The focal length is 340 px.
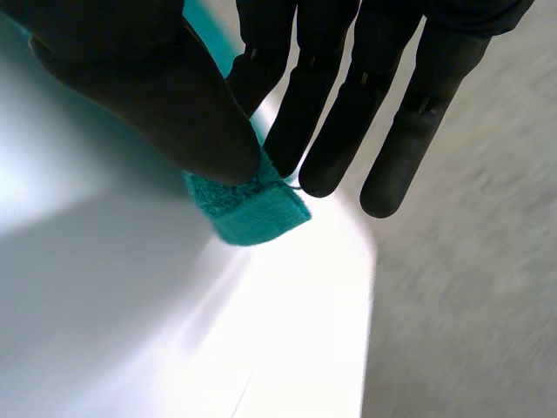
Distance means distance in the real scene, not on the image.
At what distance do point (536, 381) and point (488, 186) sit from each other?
15.89 inches

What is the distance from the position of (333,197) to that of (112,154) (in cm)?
41.5

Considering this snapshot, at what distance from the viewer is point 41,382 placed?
0.483 ft

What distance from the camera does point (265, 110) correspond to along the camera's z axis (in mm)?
545

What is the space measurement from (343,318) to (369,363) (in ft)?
1.463

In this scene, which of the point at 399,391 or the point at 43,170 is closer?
the point at 43,170

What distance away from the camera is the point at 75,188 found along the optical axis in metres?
0.206

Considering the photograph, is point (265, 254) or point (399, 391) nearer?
point (265, 254)

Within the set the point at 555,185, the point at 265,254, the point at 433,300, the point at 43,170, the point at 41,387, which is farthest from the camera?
the point at 433,300

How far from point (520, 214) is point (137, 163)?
582 millimetres

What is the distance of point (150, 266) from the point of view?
0.723 ft

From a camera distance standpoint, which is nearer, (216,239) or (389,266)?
(216,239)

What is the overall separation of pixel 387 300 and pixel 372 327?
7.7cm

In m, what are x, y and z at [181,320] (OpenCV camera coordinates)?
(-0.060, 0.073, 0.218)

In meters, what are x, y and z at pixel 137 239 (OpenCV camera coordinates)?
(-0.090, 0.022, 0.223)

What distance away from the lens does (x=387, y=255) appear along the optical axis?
64.8 centimetres

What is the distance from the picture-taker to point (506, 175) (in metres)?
0.537

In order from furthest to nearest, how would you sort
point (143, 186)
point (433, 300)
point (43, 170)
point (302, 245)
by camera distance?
1. point (433, 300)
2. point (302, 245)
3. point (143, 186)
4. point (43, 170)

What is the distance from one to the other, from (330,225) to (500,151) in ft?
0.962

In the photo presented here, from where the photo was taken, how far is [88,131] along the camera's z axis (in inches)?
9.28

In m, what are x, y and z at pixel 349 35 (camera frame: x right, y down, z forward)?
(0.116, -0.269, 0.537)

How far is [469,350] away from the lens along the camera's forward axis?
2.179ft

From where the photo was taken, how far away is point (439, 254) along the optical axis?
616 millimetres
